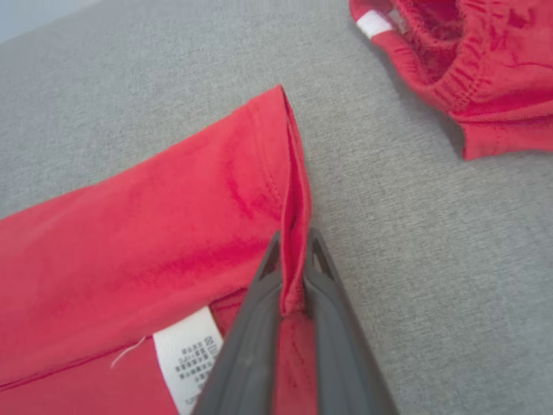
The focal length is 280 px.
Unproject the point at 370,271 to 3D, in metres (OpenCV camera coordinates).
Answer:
(0.042, 0.029, 0.122)

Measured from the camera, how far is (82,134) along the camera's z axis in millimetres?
190

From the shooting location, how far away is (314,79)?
17.0 centimetres

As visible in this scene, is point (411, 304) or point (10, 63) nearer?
point (411, 304)

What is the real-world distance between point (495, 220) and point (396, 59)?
0.096m

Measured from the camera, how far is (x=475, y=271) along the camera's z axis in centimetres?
11.3

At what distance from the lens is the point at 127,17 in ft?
0.817

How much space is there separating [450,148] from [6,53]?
36.7 cm

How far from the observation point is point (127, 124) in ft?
0.606

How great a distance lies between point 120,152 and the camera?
0.176 meters

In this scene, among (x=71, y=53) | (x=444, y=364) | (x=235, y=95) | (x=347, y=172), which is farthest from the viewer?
(x=71, y=53)

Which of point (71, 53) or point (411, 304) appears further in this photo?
point (71, 53)

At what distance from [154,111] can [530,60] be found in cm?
19.6

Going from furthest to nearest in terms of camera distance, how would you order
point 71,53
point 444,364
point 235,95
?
point 71,53
point 235,95
point 444,364

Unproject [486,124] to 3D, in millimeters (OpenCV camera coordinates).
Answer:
(94, -38, 119)

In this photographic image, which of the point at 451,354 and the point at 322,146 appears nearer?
the point at 451,354

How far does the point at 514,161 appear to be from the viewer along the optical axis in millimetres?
127

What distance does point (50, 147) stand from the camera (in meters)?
0.191

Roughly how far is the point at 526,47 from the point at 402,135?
0.062 metres

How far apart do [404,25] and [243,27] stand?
0.106 metres

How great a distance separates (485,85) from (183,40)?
0.193m

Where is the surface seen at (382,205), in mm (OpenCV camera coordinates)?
(51, -1, 131)

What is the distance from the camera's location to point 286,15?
0.202 meters
